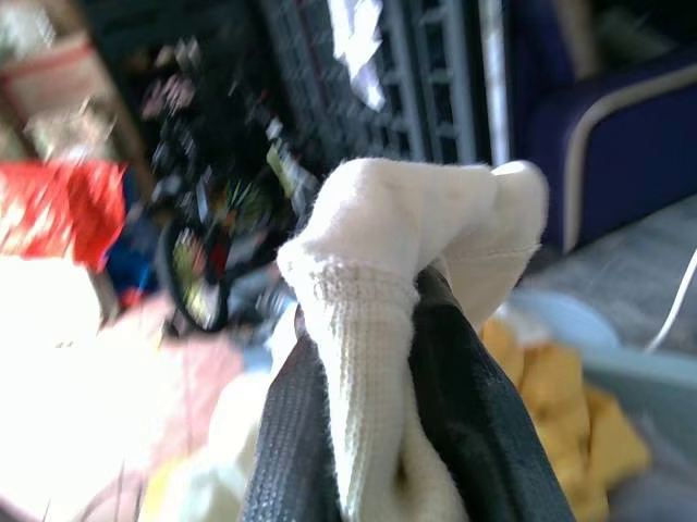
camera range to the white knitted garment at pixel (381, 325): 59 mm
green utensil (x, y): Green utensil not found
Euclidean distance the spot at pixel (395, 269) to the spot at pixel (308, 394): 22 mm
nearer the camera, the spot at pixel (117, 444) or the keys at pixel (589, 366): No keys in view
